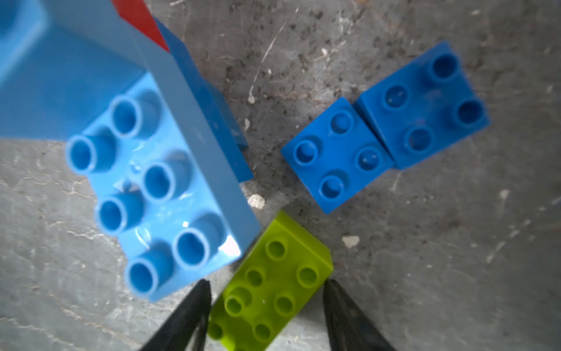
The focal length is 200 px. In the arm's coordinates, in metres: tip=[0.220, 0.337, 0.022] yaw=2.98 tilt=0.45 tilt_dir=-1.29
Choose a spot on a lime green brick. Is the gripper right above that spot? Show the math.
Lime green brick: pixel (287, 267)
Going straight down, the gripper lands at: (272, 288)
Gap right in the image ≈ 0.008 m
Gap up in the image ≈ 0.015 m
Image right, in the arm's axes = (cos(yaw), sin(yaw)) = (cos(2.98), sin(2.98)) = (-0.987, 0.161)
Image up, in the arm's axes = (-sin(yaw), cos(yaw)) = (-0.161, -0.987)
Move = gap right × image right + gap up × image up = 0.008 × (-0.987, 0.161) + 0.015 × (-0.161, -0.987) = (-0.010, -0.014) m
New position = tip + move = (0.220, 0.337) + (-0.010, -0.014) = (0.210, 0.323) m
Distance to move = √((-0.010)² + (-0.014)²) = 0.017 m
Lined up (within 0.02 m)? 0.017 < 0.02, so yes
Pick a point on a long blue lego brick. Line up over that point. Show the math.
Long blue lego brick: pixel (421, 110)
Going straight down, the gripper lands at: (272, 288)
Gap right in the image ≈ 0.055 m
Gap up in the image ≈ 0.074 m
Image right, in the arm's axes = (cos(yaw), sin(yaw)) = (cos(2.98), sin(2.98)) = (-0.987, 0.161)
Image up, in the arm's axes = (-sin(yaw), cos(yaw)) = (-0.161, -0.987)
Move = gap right × image right + gap up × image up = 0.055 × (-0.987, 0.161) + 0.074 × (-0.161, -0.987) = (-0.066, -0.064) m
New position = tip + move = (0.220, 0.337) + (-0.066, -0.064) = (0.154, 0.273) m
Distance to move = √((-0.066)² + (-0.064)²) = 0.092 m
Lined up to begin with (within 0.02 m)? 0.092 ≥ 0.02, so no
